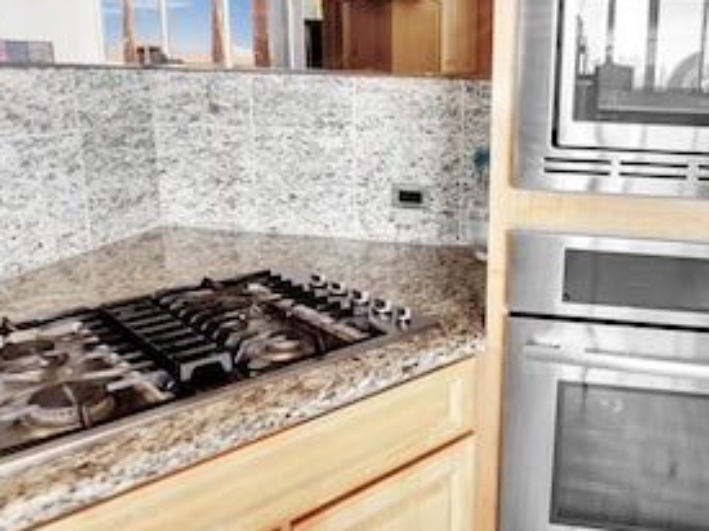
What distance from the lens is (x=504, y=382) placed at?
4.17ft

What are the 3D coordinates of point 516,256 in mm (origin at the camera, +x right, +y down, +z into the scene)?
(298, -17, 1209)

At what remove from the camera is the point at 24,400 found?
3.56 feet

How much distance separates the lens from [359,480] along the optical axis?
46.3 inches

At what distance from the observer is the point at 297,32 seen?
1.75 meters

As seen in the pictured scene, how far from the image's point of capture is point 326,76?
5.89 feet

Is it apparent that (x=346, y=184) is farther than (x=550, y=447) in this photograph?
Yes

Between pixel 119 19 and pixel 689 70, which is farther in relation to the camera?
pixel 119 19

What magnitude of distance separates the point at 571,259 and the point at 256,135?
1025 millimetres

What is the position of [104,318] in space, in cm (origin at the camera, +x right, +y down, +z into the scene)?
(-42, 9, 137)

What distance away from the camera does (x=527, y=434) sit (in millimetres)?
1272

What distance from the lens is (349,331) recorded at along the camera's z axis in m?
1.29

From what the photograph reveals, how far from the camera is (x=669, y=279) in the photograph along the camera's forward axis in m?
1.13

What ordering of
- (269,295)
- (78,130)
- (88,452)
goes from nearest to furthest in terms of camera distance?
(88,452) < (269,295) < (78,130)

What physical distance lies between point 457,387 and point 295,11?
3.33 ft

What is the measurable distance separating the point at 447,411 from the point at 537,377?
0.18 m

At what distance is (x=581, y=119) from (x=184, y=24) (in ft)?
3.55

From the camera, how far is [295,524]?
43.9 inches

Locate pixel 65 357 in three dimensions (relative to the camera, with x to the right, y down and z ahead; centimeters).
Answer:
(-44, 14, 124)

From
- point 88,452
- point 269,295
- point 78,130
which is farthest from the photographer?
point 78,130

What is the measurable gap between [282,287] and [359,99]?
1.88ft

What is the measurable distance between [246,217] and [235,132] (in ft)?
0.76

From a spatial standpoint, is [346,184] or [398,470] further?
[346,184]
